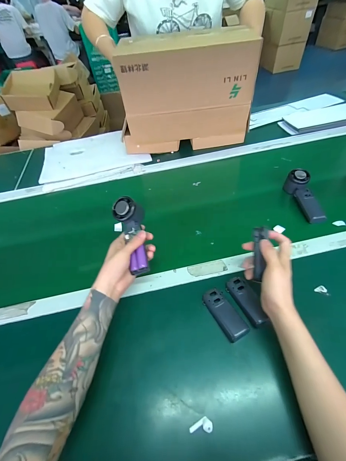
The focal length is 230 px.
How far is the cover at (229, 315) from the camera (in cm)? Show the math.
Edges: (209, 290), (241, 337)
Physical span ~ 11.5 cm
Apparent span = sqrt((241 - 209)**2 + (337 - 290)**2) = 57 px
Depth = focal length * physical span / apparent span = 230 * 11.5 / 57 = 46.4 cm
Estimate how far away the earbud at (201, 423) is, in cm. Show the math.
Edges: (189, 428), (213, 428)
Physical span ~ 3.7 cm
Apparent span = 213 - 189 = 24 px
Depth = focal length * physical span / apparent span = 230 * 3.7 / 24 = 35.5 cm
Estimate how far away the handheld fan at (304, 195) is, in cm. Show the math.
Edges: (292, 170), (312, 223)
Physical span ~ 15.3 cm
Apparent span = sqrt((312 - 292)**2 + (223 - 170)**2) = 57 px
Depth = focal length * physical span / apparent span = 230 * 15.3 / 57 = 61.7 cm
